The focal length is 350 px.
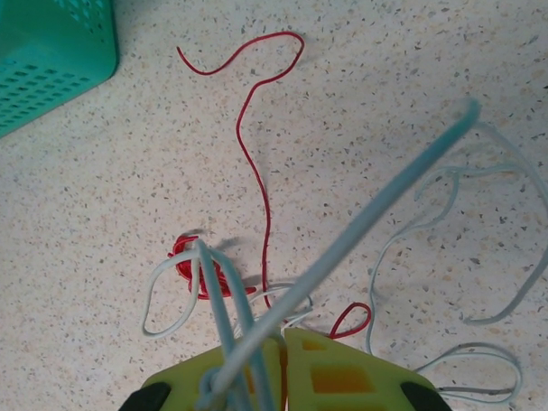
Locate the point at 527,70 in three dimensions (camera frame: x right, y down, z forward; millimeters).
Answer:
(120, -64, 165)

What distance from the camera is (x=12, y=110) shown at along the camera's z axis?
0.283 m

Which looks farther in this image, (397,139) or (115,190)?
(115,190)

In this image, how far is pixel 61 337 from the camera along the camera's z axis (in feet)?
0.933

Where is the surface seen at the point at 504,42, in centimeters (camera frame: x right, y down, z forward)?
(11.2, -7.9, 17.0)

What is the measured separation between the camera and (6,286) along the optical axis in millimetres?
320

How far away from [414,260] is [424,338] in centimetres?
3.9

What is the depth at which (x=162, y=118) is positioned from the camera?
25.8cm

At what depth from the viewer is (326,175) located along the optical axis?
7.97 inches

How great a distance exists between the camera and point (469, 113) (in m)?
0.172

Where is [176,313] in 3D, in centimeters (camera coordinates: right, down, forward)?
(-6.6, 7.3, 23.8)

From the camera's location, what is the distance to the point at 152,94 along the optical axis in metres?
0.265

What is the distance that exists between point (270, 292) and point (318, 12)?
0.559ft

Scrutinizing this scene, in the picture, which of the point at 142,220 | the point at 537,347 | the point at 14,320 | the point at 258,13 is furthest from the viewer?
the point at 14,320

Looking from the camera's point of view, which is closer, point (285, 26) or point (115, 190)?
point (285, 26)

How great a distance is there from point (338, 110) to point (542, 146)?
0.101 m

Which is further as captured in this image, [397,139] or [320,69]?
[320,69]

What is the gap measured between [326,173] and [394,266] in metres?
0.063

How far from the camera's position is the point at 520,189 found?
162 millimetres

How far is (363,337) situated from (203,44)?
0.216 meters

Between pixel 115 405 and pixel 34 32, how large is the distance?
0.826ft

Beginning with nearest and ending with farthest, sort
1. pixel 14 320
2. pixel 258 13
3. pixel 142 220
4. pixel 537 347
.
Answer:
pixel 537 347 → pixel 258 13 → pixel 142 220 → pixel 14 320

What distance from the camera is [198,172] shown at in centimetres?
24.1
